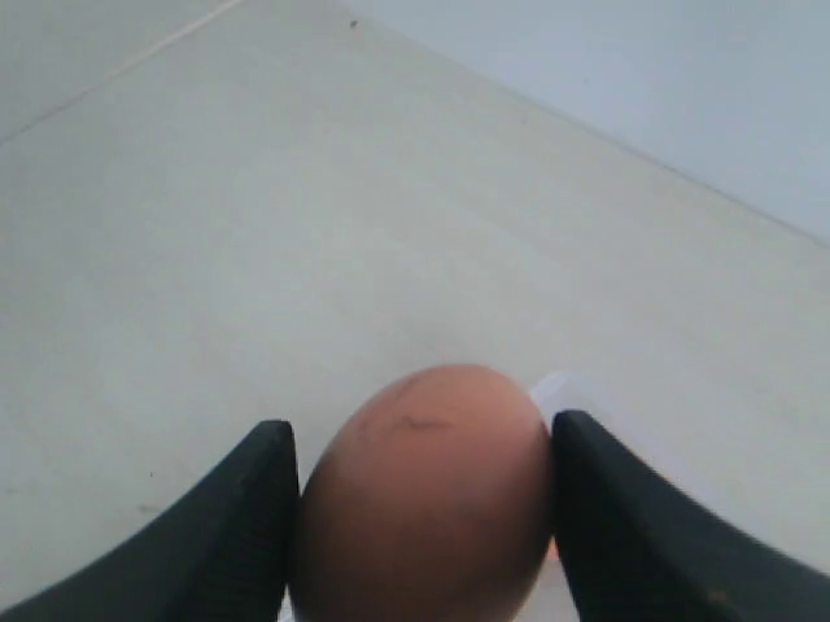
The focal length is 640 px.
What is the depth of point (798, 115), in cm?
31.6
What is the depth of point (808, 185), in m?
0.338
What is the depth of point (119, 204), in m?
0.458
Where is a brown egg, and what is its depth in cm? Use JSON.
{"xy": [424, 524], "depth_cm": 9.4}
